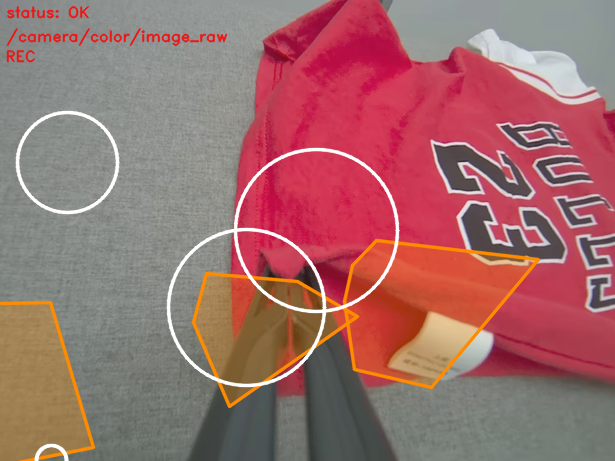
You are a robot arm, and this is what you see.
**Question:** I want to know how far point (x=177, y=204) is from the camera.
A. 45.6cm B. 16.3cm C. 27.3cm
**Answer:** B

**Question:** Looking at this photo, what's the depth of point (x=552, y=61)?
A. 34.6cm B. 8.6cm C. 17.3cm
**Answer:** A

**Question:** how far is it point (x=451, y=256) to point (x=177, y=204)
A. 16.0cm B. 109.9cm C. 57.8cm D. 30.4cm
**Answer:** A

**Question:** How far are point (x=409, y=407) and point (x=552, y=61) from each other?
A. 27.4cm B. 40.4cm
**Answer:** B

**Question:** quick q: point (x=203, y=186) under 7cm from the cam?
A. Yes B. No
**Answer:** B

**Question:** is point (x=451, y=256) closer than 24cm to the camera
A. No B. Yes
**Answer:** B

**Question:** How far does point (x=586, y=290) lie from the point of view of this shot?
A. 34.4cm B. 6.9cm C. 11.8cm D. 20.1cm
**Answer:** D

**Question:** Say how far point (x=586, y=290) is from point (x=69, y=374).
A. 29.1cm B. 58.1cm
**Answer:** A

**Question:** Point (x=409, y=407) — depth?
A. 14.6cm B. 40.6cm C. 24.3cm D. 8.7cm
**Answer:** A

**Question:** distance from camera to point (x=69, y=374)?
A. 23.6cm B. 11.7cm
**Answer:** B

